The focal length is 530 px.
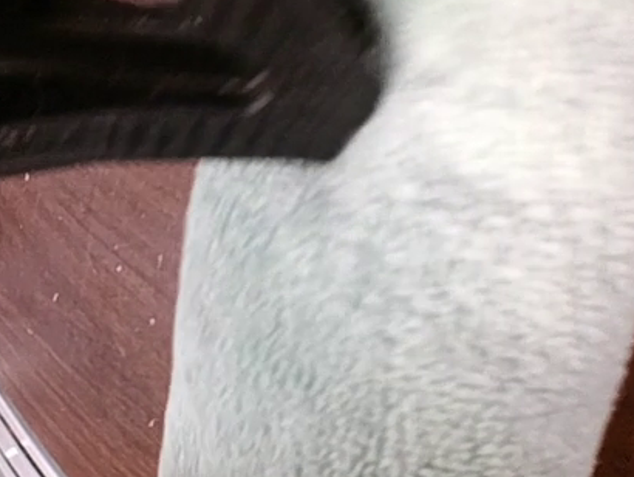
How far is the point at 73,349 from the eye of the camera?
0.176 meters

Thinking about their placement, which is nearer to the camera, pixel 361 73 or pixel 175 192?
pixel 361 73

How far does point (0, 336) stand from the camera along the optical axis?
8.62 inches

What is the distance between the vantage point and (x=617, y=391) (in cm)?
7.8

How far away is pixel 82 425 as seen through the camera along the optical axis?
7.08 inches

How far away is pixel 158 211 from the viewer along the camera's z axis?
0.457 ft

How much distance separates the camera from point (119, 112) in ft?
0.191

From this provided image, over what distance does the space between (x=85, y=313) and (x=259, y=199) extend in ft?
0.361

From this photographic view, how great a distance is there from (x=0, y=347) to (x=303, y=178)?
216mm

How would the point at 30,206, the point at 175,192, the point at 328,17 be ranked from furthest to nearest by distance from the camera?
the point at 30,206, the point at 175,192, the point at 328,17

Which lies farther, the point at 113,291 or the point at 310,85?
the point at 113,291

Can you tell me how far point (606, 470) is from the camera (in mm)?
79

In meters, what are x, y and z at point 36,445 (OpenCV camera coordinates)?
(-0.134, 0.097, 0.212)

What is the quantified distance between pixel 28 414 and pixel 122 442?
0.084m

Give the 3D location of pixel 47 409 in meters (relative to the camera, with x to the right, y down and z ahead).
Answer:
(-0.117, 0.073, 0.198)

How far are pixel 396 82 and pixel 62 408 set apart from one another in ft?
0.608

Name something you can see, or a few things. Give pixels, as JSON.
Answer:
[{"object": "mint towel", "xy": [426, 277]}]

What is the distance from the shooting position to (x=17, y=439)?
0.738 feet
